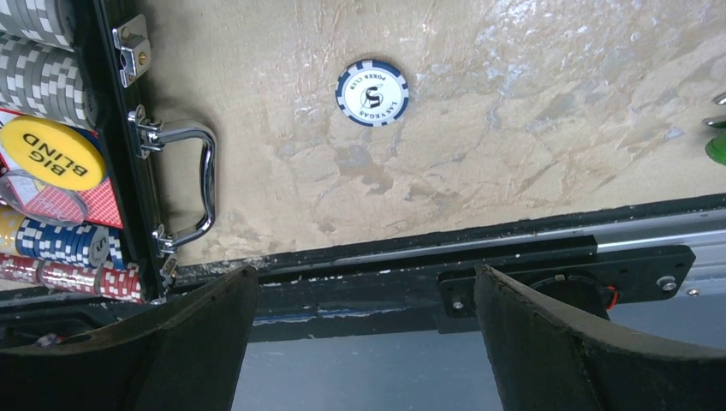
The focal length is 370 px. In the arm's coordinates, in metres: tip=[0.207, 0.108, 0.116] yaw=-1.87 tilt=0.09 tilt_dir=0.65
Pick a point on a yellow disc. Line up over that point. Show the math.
Yellow disc: pixel (54, 153)
Going straight down, the gripper lands at: (379, 127)
Gap right in the picture ≈ -0.180 m
Gap up in the picture ≈ 0.002 m
Picture right, in the arm's axes = (cos(yaw), sin(yaw)) = (cos(-1.87), sin(-1.87)) = (-0.295, -0.956)
Picture up, in the arm's axes = (-sin(yaw), cos(yaw)) = (0.956, -0.295)
Move = gap right × picture right + gap up × picture up = -0.180 × (-0.295, -0.956) + 0.002 × (0.956, -0.295) = (0.055, 0.171) m
Goal = tip + move = (0.207, 0.108) + (0.055, 0.171) = (0.262, 0.279) m
Length of the move = √(0.055² + 0.171²) = 0.180 m
Lined up before moving (within 0.02 m)? 0.180 ≥ 0.02, so no
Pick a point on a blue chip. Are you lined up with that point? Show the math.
Blue chip: pixel (371, 93)
Going straight down, the gripper lands at: (379, 127)
Gap right in the picture ≈ -0.005 m
Gap up in the picture ≈ 0.026 m
Picture right, in the arm's axes = (cos(yaw), sin(yaw)) = (cos(-1.87), sin(-1.87)) = (-0.295, -0.956)
Picture up, in the arm's axes = (-sin(yaw), cos(yaw)) = (0.956, -0.295)
Move = gap right × picture right + gap up × picture up = -0.005 × (-0.295, -0.956) + 0.026 × (0.956, -0.295) = (0.026, -0.003) m
Goal = tip + move = (0.207, 0.108) + (0.026, -0.003) = (0.233, 0.105) m
Length of the move = √(0.026² + (-0.003)²) = 0.026 m
Lined up (within 0.02 m)? 0.026 ≥ 0.02, so no
